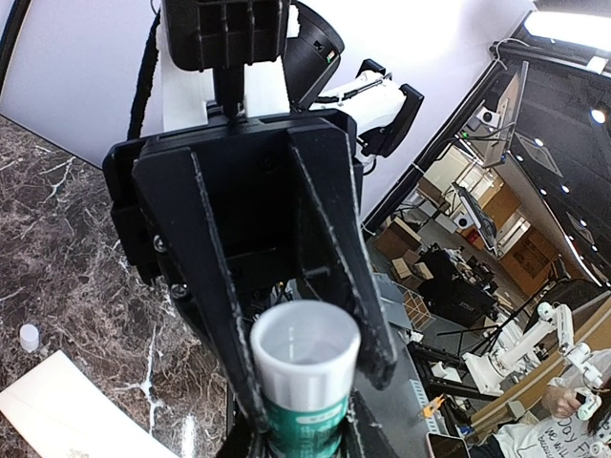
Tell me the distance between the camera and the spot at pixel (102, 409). 28.1 cm
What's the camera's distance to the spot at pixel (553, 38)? 39.6 cm
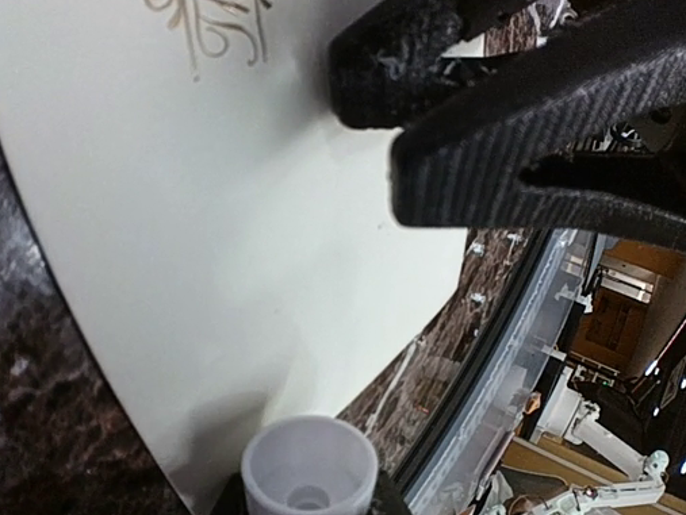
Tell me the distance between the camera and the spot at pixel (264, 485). 7.2 cm
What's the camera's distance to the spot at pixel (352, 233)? 9.4 cm
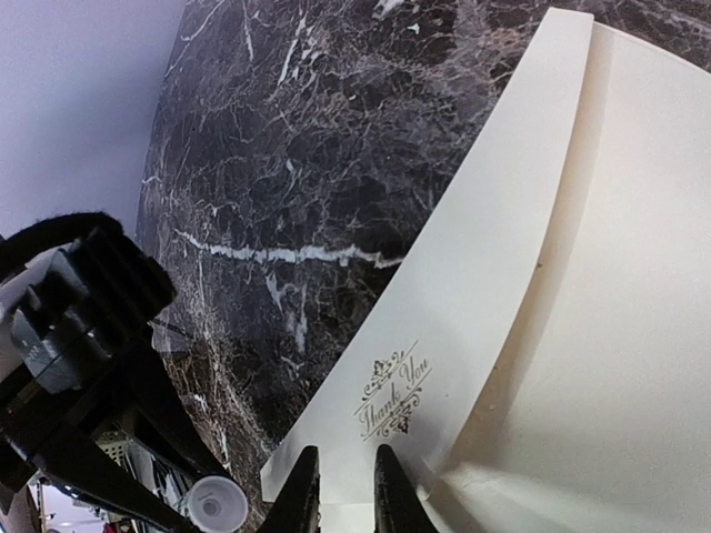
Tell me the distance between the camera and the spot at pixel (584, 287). 7.0 cm
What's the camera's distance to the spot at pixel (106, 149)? 48.6 cm
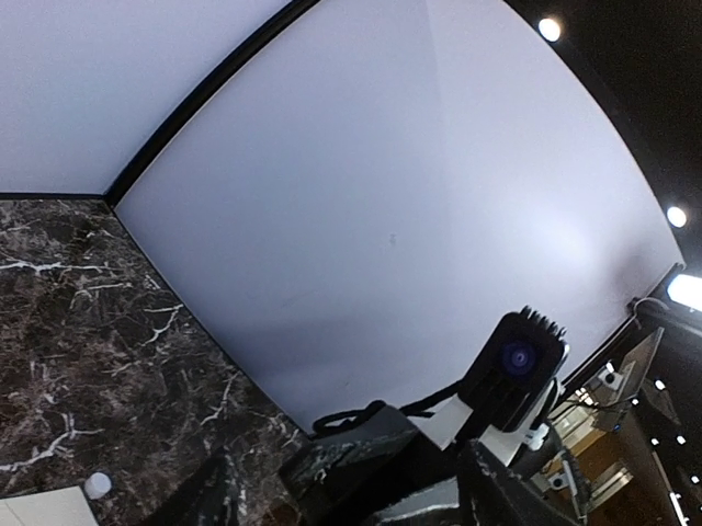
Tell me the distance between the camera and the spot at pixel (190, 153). 75.4 cm
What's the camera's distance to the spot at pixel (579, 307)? 69.9 cm
